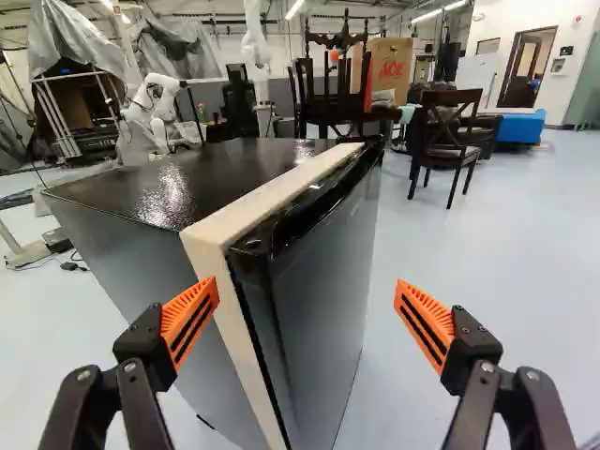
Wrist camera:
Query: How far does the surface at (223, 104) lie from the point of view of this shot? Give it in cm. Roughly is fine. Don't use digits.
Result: Two hundred eighty-one centimetres
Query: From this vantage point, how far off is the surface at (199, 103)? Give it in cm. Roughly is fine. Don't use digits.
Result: Two hundred sixty-nine centimetres
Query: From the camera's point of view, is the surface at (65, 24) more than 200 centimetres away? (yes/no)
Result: Yes
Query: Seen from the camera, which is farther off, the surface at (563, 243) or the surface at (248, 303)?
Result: The surface at (563, 243)
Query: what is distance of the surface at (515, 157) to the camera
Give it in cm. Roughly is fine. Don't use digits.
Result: Three hundred nine centimetres
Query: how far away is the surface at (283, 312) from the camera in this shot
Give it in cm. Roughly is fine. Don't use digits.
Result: Twenty-one centimetres
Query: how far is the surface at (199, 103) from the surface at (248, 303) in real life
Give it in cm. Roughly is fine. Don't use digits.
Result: Three hundred twenty-four centimetres
